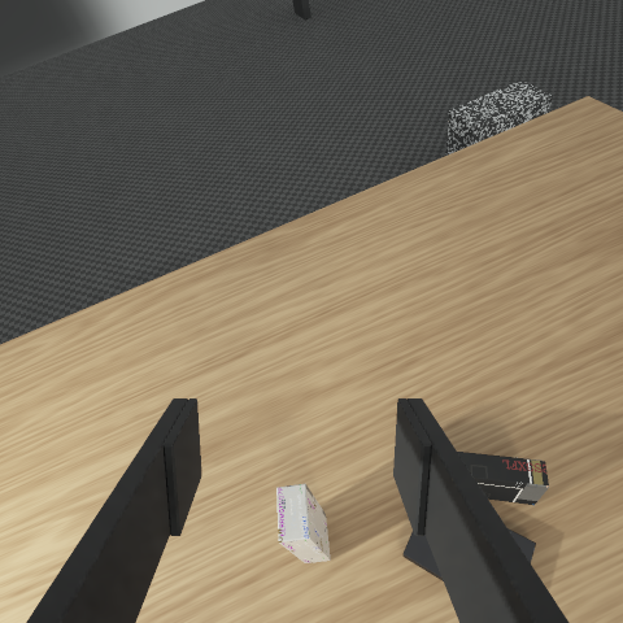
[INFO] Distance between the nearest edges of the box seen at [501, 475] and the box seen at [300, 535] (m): 0.10
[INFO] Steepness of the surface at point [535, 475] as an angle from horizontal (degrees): 0
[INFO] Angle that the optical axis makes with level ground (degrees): 51
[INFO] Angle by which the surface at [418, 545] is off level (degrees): 0
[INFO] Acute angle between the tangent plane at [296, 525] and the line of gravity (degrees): 90
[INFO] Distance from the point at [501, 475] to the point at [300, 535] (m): 0.15
